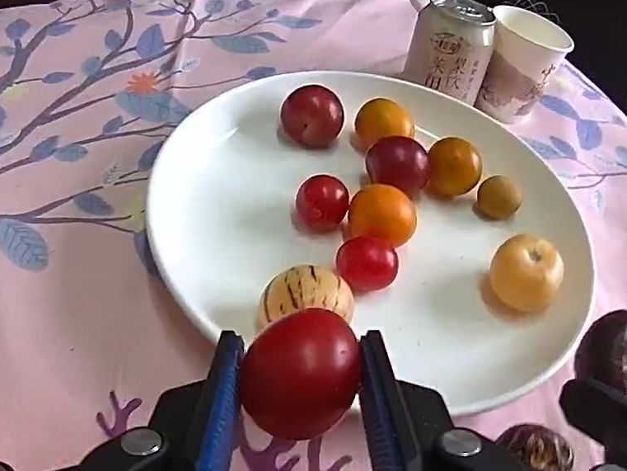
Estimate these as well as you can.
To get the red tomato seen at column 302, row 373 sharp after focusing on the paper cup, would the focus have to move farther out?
No
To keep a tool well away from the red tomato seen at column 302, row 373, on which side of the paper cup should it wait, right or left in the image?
Right
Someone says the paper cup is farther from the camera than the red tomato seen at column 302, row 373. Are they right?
Yes
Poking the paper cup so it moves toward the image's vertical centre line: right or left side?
Right
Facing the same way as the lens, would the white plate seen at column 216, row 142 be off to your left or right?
Left
